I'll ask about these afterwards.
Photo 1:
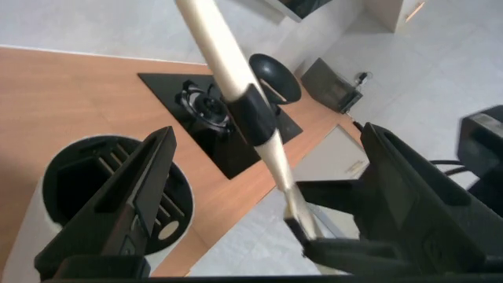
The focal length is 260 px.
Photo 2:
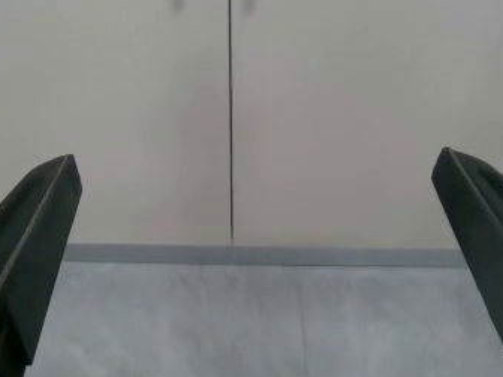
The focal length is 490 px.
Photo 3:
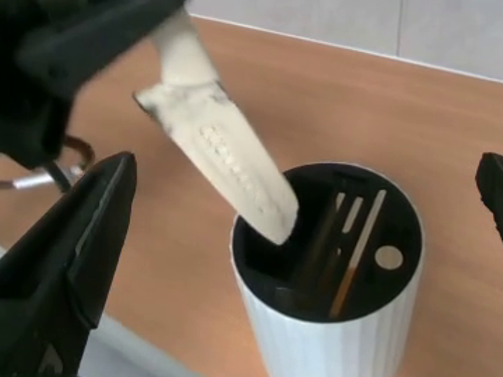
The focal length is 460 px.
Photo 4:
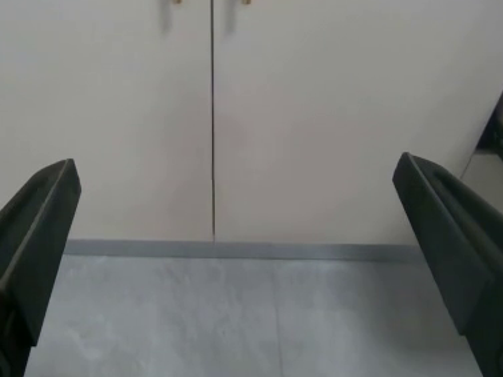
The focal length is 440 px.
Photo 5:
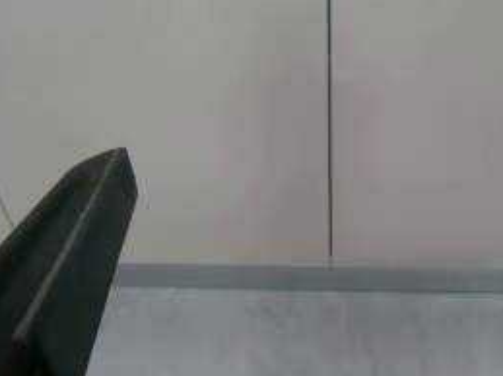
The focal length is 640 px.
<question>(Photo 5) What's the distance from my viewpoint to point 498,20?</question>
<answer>57.0 centimeters</answer>
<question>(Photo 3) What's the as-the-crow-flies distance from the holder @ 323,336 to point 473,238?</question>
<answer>31.6 centimeters</answer>
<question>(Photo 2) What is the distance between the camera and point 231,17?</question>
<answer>56.1 centimeters</answer>
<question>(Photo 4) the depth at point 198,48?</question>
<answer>56.6 centimeters</answer>
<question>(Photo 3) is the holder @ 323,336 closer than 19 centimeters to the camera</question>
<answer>no</answer>
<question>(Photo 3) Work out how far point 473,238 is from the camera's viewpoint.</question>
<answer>54.3 centimeters</answer>
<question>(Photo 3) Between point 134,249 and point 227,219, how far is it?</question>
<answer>12.8 centimeters</answer>
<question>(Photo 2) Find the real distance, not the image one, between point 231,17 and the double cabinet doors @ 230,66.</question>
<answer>6.4 centimeters</answer>
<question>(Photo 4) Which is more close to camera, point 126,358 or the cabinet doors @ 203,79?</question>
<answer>the cabinet doors @ 203,79</answer>
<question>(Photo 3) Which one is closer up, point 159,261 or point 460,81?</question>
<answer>point 159,261</answer>
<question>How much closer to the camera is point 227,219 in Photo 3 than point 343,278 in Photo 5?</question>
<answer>29.9 centimeters</answer>
